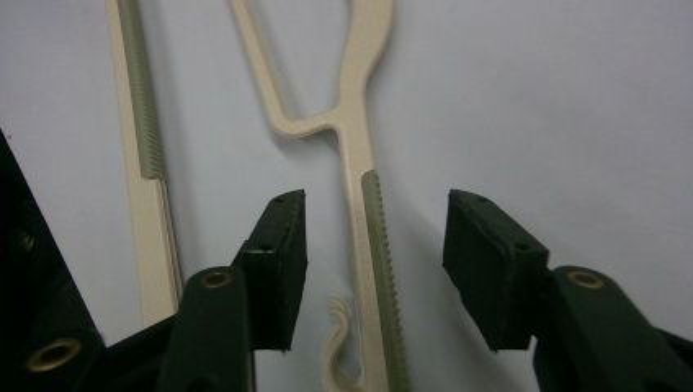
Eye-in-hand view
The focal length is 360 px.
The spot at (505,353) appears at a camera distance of 10.6 centimeters.
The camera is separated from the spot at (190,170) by 14.0 centimeters.
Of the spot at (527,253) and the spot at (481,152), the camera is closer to the spot at (527,253).
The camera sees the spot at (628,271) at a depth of 11.1 centimeters.
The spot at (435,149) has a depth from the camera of 13.3 centimeters.
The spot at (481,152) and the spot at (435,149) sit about 1.7 centimeters from each other.
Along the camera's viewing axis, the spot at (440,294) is 11.4 centimeters out.
